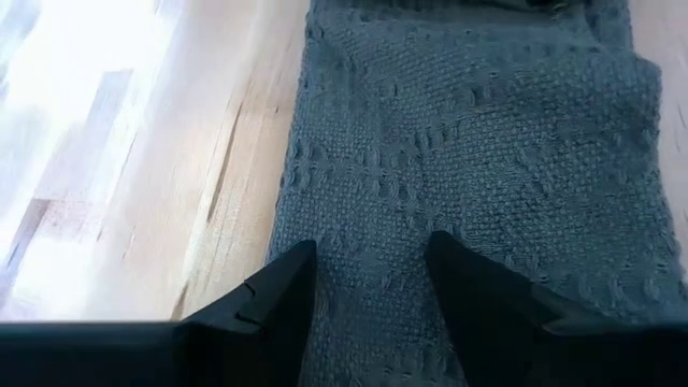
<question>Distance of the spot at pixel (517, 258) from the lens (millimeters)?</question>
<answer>Roughly 95 mm.</answer>
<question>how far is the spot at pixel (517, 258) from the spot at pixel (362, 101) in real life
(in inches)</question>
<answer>roughly 2.6 in</answer>
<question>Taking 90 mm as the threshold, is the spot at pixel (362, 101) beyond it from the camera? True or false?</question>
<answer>true</answer>
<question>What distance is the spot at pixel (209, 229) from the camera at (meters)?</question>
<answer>0.118 m.</answer>
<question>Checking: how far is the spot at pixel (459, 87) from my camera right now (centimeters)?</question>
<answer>The depth is 10.9 cm.</answer>
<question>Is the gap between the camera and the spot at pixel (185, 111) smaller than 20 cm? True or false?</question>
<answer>true</answer>
